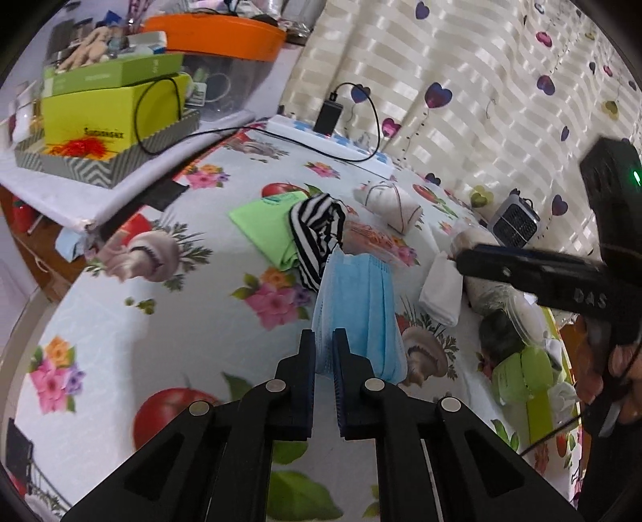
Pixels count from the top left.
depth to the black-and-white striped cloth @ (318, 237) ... 0.190m
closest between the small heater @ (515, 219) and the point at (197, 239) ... The point at (197, 239)
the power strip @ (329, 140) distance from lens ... 0.404m
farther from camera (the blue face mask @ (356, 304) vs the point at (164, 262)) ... The point at (164, 262)
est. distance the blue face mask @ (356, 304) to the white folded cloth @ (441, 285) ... 0.151m
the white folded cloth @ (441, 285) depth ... 0.240m
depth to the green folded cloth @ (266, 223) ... 0.219m
